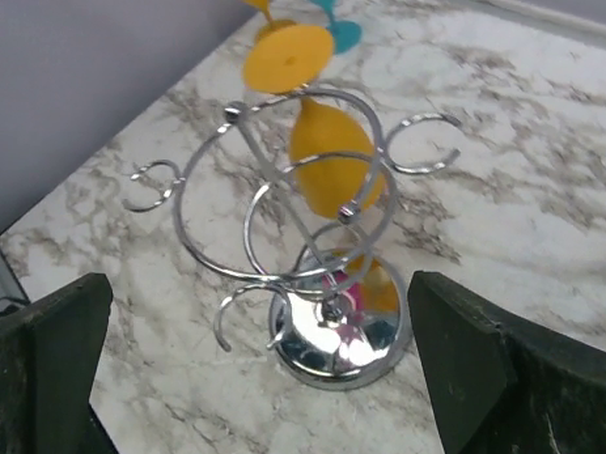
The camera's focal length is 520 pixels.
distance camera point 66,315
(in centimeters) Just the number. 11.5
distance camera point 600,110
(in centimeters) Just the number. 57.0
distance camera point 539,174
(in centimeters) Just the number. 55.0
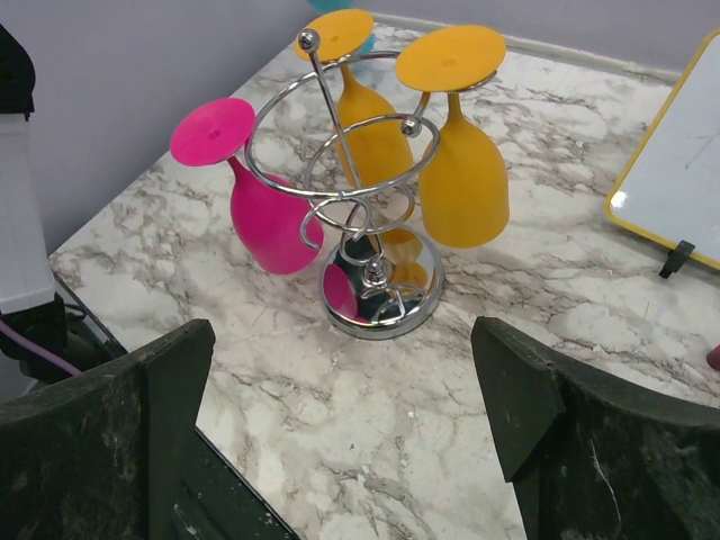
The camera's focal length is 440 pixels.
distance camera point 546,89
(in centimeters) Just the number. 63.5
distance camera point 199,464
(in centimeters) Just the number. 46.5
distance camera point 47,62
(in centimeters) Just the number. 62.3
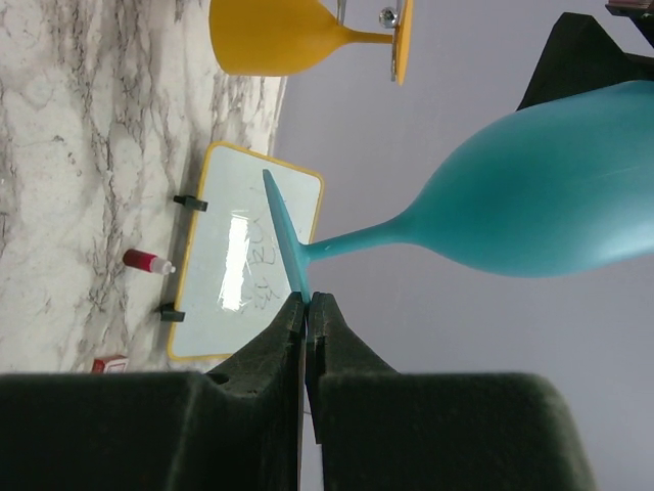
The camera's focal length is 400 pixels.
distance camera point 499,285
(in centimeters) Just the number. 73.5
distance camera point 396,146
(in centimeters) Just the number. 76.1
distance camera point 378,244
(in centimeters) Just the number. 17.0
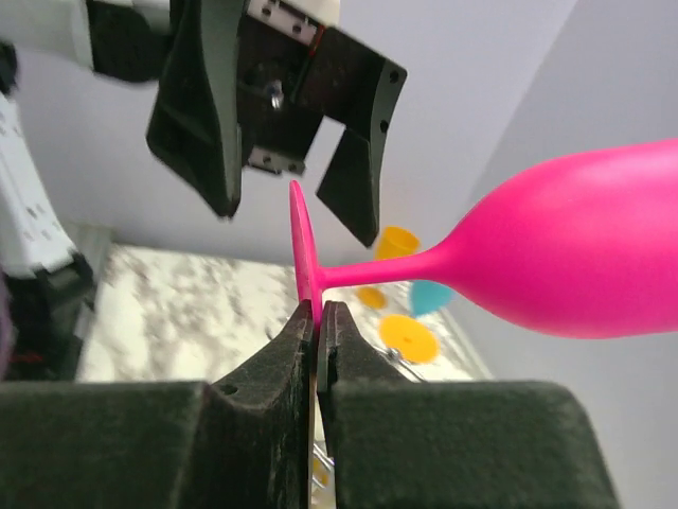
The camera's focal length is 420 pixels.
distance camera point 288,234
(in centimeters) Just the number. 92.5
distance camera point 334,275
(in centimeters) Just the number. 15.7
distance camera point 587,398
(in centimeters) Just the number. 68.1
